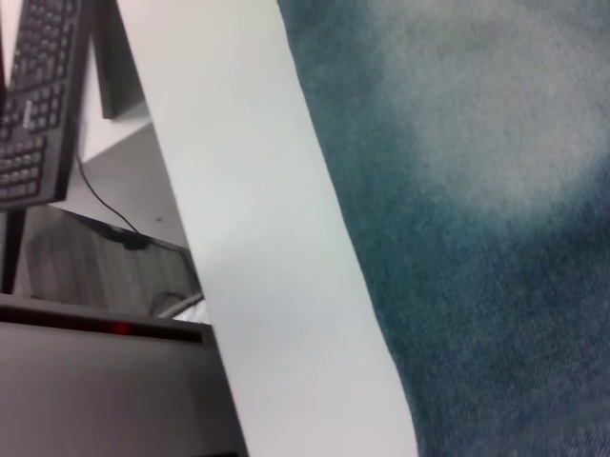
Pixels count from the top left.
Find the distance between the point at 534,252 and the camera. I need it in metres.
0.211 m

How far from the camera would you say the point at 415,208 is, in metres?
0.239 m

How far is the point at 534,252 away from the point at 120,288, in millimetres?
1413 mm

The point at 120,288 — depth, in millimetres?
1495 mm

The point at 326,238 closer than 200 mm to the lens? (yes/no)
no

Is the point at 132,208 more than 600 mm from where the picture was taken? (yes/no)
yes

